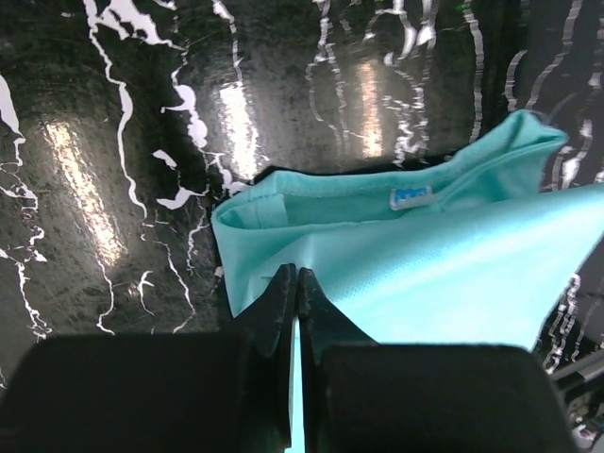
How far is the spot at pixel column 416, row 310 from where the picture was taken, in mm?
217 mm

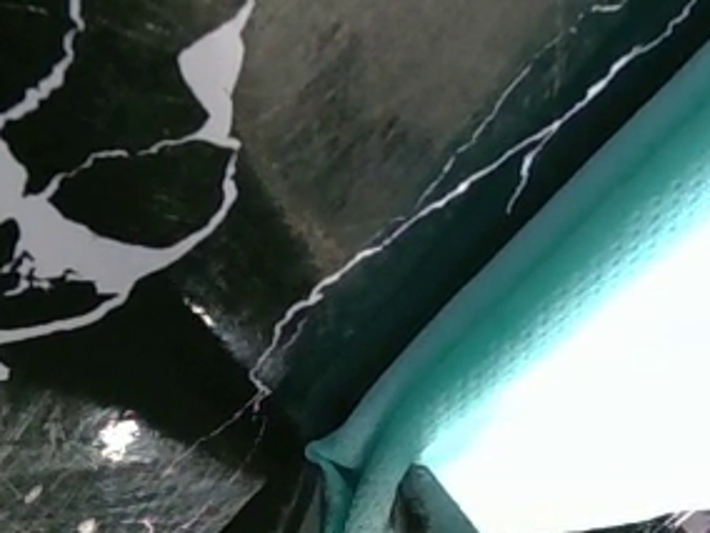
How far is the spot at pixel column 453, row 81 from where the picture was taken, in mm?
97 mm

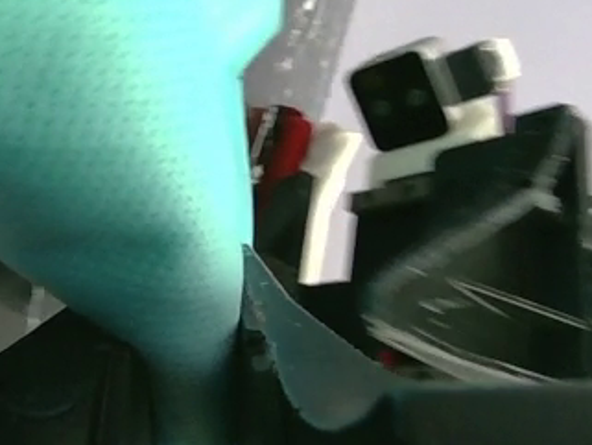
How far is the spot at pixel column 498, row 157 from where the picture was taken, in mm?
259 mm

